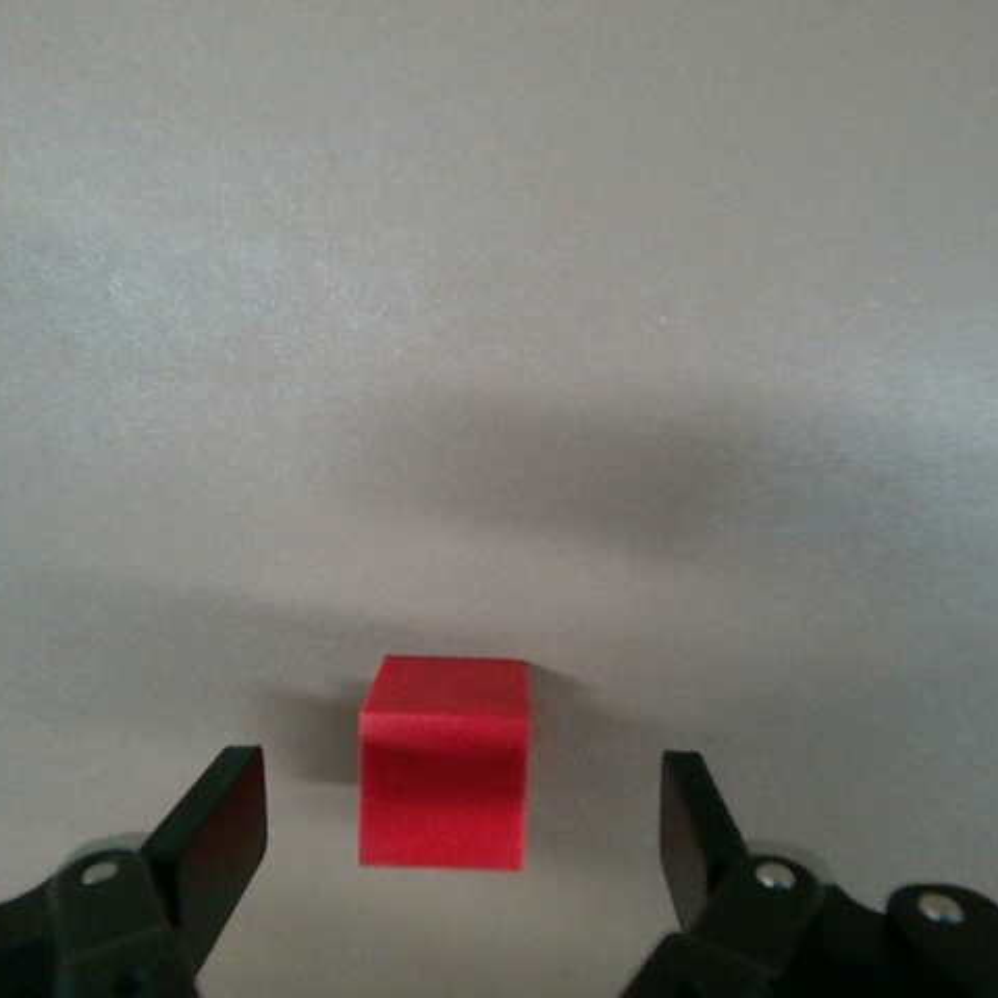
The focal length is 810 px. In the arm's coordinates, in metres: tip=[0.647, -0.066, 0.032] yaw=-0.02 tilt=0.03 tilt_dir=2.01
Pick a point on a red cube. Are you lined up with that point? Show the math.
Red cube: pixel (445, 762)
Where the gripper would land: (462, 812)
Gap right in the image ≈ -0.001 m
Gap up in the image ≈ 0.015 m
Image right, in the arm's axes = (cos(yaw), sin(yaw)) = (cos(-0.02), sin(-0.02)) = (1.000, -0.020)
Image up, in the arm's axes = (-sin(yaw), cos(yaw)) = (0.020, 1.000)
Move = gap right · image right + gap up · image up = -0.001 · (1.000, -0.020) + 0.015 · (0.020, 1.000) = (-0.001, 0.015) m
Goal = tip + move = (0.647, -0.066) + (-0.001, 0.015) = (0.646, -0.051) m
Length of the move = √((-0.001)² + 0.015²) = 0.015 m
Lined up (within 0.02 m)? 0.015 < 0.02, so yes
